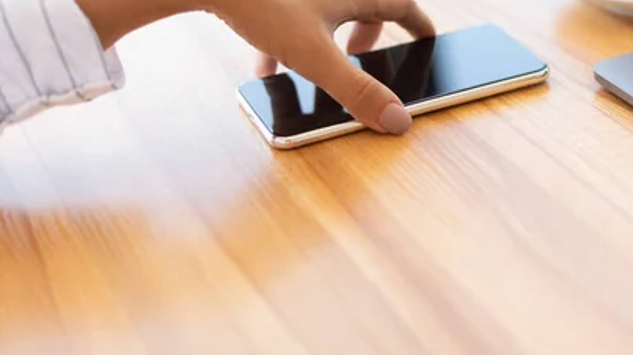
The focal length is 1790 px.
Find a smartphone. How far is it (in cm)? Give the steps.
Location: (402, 76)
Edge pixels: (248, 117), (531, 54)
Size in pixels = sqrt((531 - 248)^2 + (117 - 54)^2) = 290 px
Physical size: about 15.1 cm
Depth = focal length * physical size / size in pixels = 1790 * 15.1 / 290 = 93.2 cm
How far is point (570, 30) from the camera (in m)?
0.997
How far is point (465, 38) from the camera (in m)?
0.974
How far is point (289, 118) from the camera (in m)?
0.903
